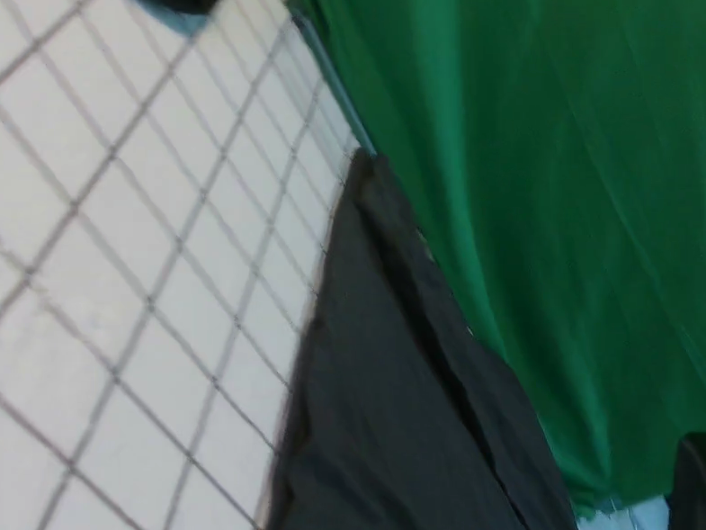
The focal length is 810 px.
For the spot at x=489, y=339 versus the spot at x=74, y=467, the deeper object is the spot at x=489, y=339.
The spot at x=697, y=40 and the spot at x=333, y=504 differ in depth, and the closer of them is the spot at x=333, y=504.
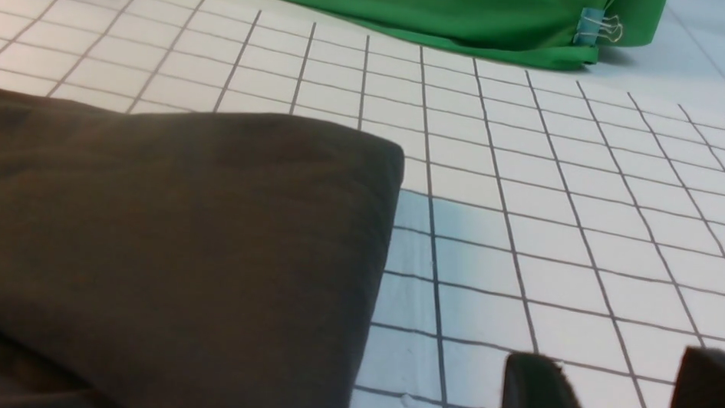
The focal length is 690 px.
For the spot at x=460, y=82 versus the spot at x=8, y=86, the deeper object is the spot at x=460, y=82.
The spot at x=691, y=298 and the spot at x=185, y=94 differ in depth, and the closer of them is the spot at x=691, y=298.
